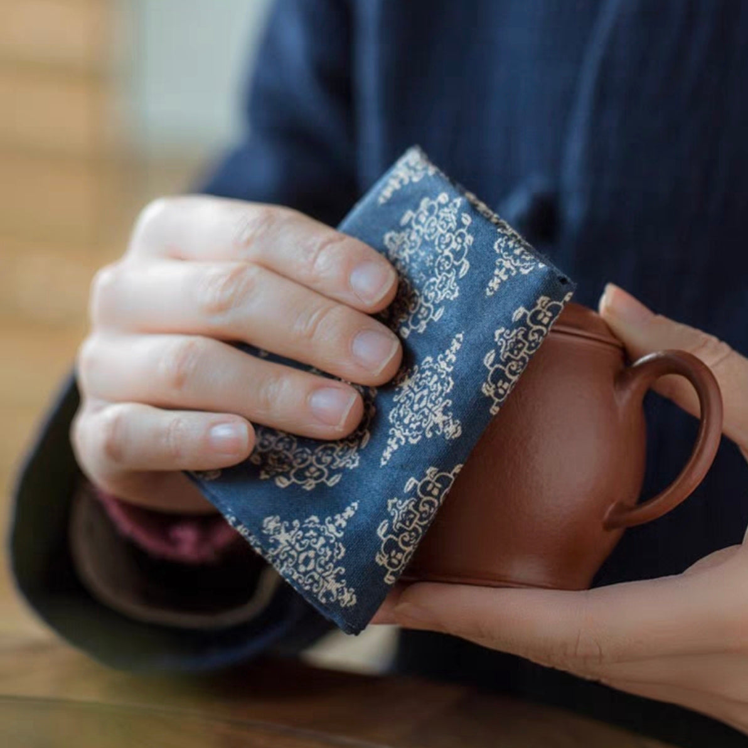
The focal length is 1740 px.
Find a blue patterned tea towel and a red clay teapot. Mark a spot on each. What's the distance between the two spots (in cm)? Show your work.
Blue patterned tea towel: at (409, 415), depth: about 46.7 cm
Red clay teapot: at (564, 466), depth: about 44.7 cm
Offset across the image: about 4.2 cm
Depth offset = 46.7 - 44.7 = 2.0 cm
Total distance = sqrt(offset across the image^2 + depth offset^2) = sqrt(4.2^2 + 2.0^2) = 4.7 cm
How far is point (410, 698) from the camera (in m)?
0.593
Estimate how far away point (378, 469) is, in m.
0.469
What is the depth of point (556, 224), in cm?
67.6
